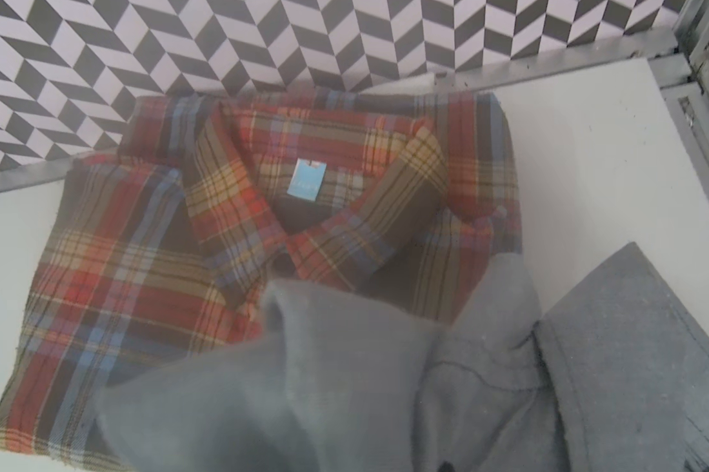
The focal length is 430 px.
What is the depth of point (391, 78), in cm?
38.5
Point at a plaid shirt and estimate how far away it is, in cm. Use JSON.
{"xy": [197, 270], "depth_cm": 29.9}
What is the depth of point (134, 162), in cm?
34.5
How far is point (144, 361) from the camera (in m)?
0.279
